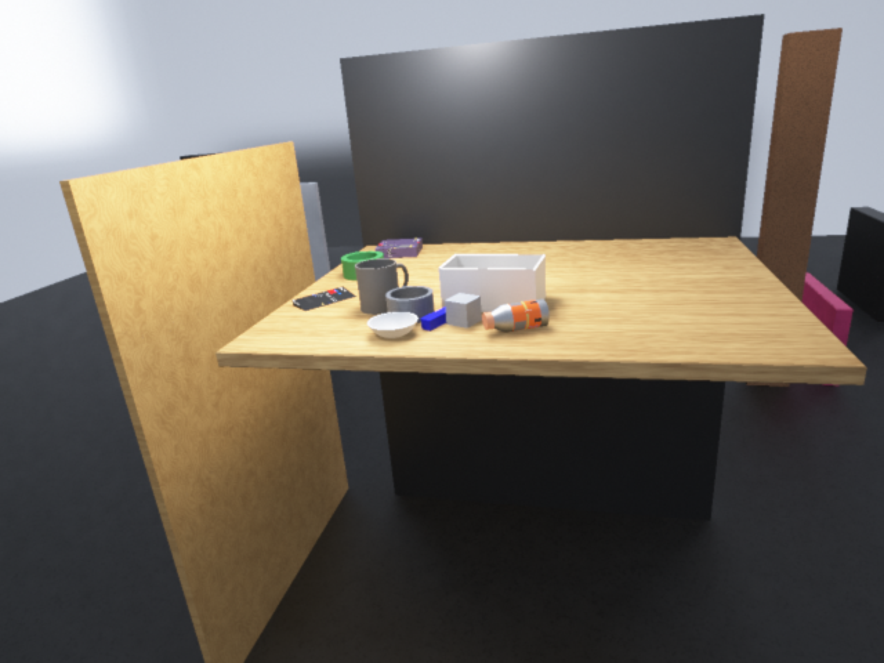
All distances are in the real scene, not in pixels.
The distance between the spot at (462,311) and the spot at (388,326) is 5.6 inches.
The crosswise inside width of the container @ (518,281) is 4.0 inches.
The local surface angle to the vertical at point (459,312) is 0°.
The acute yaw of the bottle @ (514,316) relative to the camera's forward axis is 78°.
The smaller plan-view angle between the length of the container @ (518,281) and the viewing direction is 69°.
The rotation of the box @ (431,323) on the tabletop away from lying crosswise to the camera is 52°.
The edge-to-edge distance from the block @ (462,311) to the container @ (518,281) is 1.2 inches.
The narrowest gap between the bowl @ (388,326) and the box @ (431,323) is 0.3 inches.
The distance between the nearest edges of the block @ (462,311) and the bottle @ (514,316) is 1.4 inches.
